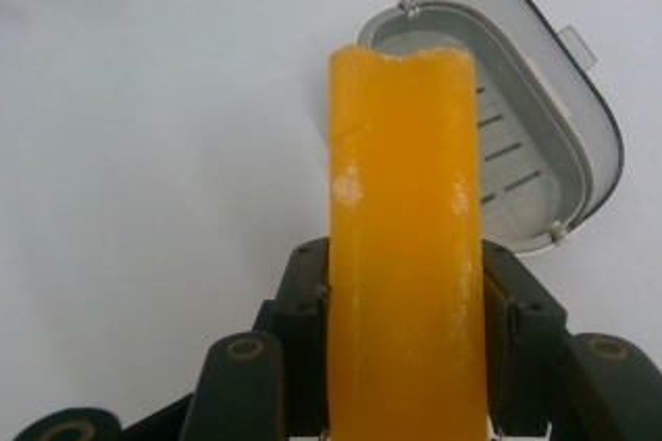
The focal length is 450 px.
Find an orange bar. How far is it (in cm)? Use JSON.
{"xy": [404, 271], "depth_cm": 8.5}
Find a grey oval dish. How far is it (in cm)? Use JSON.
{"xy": [554, 157], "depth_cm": 20.8}
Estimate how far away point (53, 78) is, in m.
0.234
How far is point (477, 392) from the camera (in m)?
0.083
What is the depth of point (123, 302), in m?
0.215
